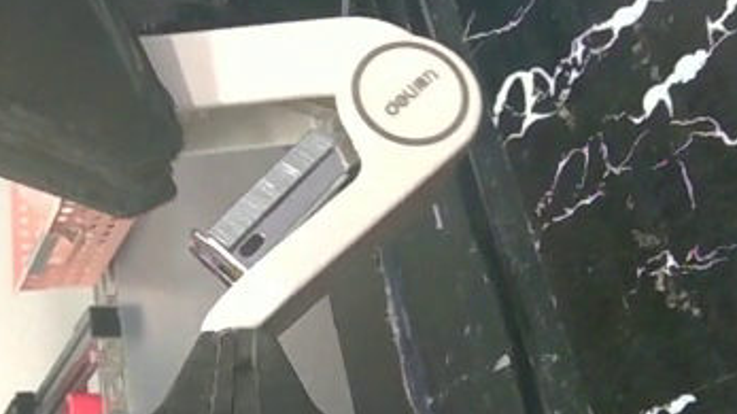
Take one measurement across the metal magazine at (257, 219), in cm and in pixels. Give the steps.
Actual size ~ 3.3 cm
Edges: (206, 265), (338, 148)
Size in pixels = sqrt((338 - 206)**2 + (265 - 148)**2) = 176 px
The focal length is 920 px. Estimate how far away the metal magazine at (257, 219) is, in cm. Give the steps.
Depth = focal length * actual size / size in pixels = 920 * 3.3 / 176 = 17.2 cm
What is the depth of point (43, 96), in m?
0.15
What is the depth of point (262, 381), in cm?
12.0
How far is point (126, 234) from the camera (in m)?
0.86
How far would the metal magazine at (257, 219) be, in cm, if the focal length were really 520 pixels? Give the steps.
Depth = focal length * actual size / size in pixels = 520 * 3.3 / 176 = 9.8 cm
